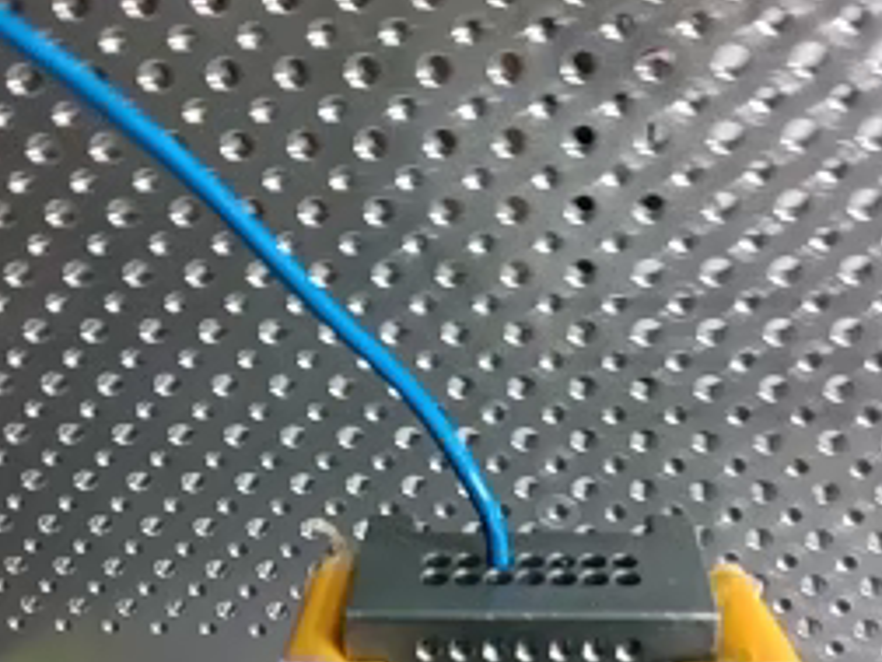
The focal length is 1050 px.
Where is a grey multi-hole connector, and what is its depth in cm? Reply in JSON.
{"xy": [561, 632], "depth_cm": 11.2}
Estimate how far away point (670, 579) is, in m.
0.118
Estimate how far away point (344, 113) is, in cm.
29.9
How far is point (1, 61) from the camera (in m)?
0.299
